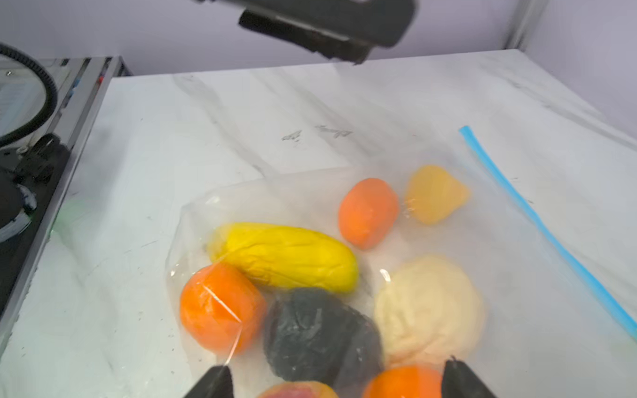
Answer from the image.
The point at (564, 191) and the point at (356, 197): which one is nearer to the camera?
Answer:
the point at (356, 197)
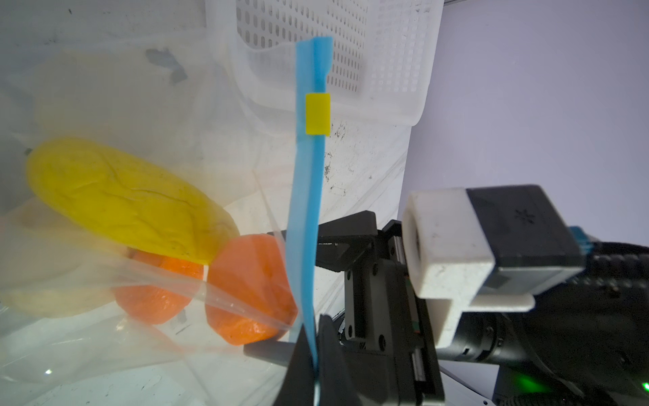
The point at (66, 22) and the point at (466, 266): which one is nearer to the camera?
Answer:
the point at (466, 266)
